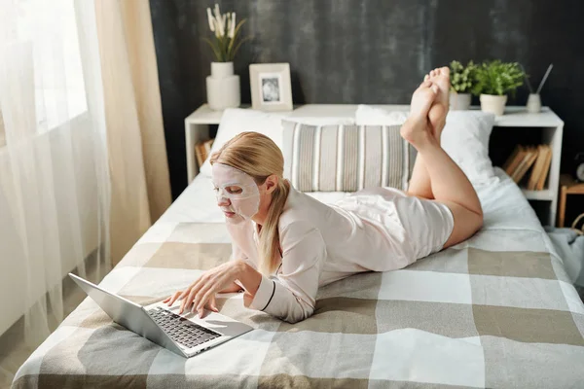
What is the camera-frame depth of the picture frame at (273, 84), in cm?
369.9
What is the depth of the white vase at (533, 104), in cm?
345.9
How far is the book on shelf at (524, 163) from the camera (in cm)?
342.0
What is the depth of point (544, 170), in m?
3.395
